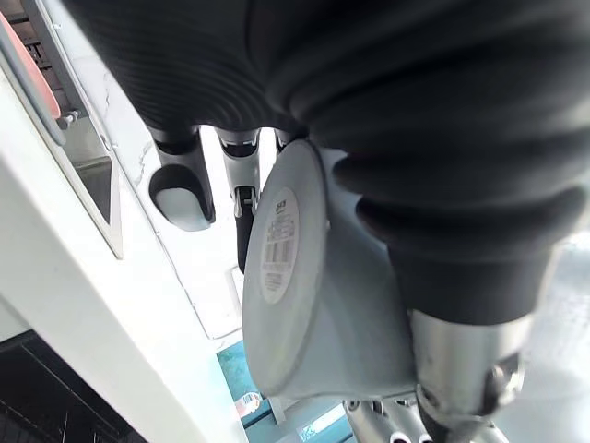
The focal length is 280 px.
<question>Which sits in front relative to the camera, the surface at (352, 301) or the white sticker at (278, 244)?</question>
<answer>The surface at (352, 301).</answer>
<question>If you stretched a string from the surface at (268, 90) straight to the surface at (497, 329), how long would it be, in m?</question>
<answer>roughly 0.075 meters</answer>
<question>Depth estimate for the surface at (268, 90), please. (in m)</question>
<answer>About 0.065 meters.</answer>
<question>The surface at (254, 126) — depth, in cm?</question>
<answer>Roughly 9.4 centimeters.</answer>
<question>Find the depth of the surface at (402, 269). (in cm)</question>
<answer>The depth is 6.7 centimeters.</answer>
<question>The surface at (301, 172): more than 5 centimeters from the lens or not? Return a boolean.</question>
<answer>true</answer>
